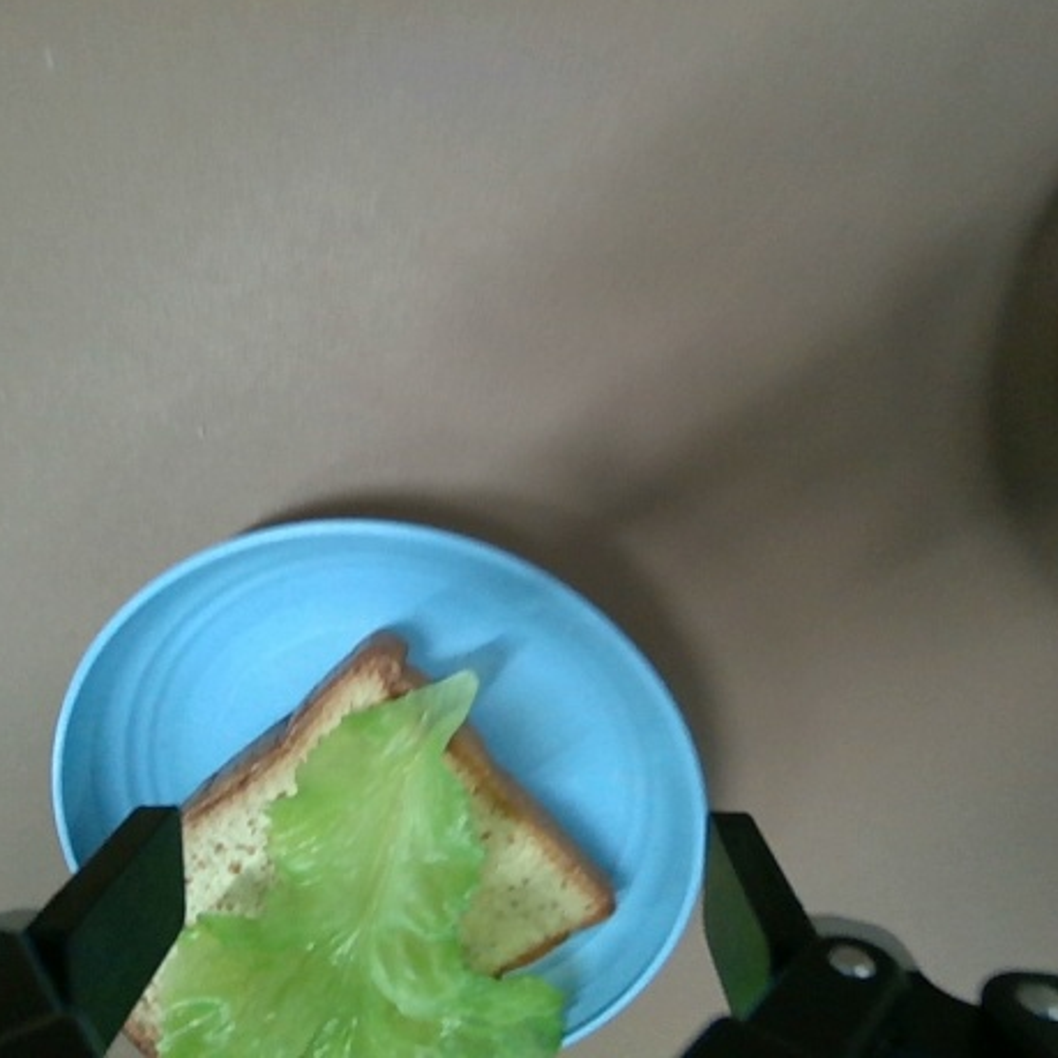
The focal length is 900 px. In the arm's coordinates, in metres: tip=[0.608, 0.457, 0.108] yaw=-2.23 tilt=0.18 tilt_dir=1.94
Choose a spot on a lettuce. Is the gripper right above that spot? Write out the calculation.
Lettuce: at (351, 966)
Spot straight below the gripper: (504, 622)
Gap right in the picture ~ -0.041 m
Gap up in the picture ~ -0.090 m
Picture right, in the arm's axes = (cos(yaw), sin(yaw)) = (cos(-2.23), sin(-2.23)) = (-0.612, -0.790)
Picture up, in the arm's axes = (-sin(yaw), cos(yaw)) = (0.790, -0.612)
Move = gap right * picture right + gap up * picture up = -0.041 * (-0.612, -0.790) + (-0.090) * (0.790, -0.612) = (-0.046, 0.087) m
New position = tip + move = (0.608, 0.457) + (-0.046, 0.087) = (0.562, 0.544) m
Length of the move = sqrt((-0.046)**2 + 0.087**2) = 0.098 m
Lined up (within 0.02 m)? 0.098 >= 0.02, so no
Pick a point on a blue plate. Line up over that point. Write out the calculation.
Blue plate: at (227, 637)
Spot straight below the gripper: (504, 622)
Gap right in the picture ~ -0.084 m
Gap up in the picture ~ -0.007 m
Picture right, in the arm's axes = (cos(yaw), sin(yaw)) = (cos(-2.23), sin(-2.23)) = (-0.612, -0.790)
Picture up, in the arm's axes = (-sin(yaw), cos(yaw)) = (0.790, -0.612)
Move = gap right * picture right + gap up * picture up = -0.084 * (-0.612, -0.790) + (-0.007) * (0.790, -0.612) = (0.046, 0.071) m
New position = tip + move = (0.608, 0.457) + (0.046, 0.071) = (0.654, 0.528) m
Length of the move = sqrt(0.046**2 + 0.071**2) = 0.085 m
Lined up already (within 0.02 m)? 0.085 >= 0.02, so no
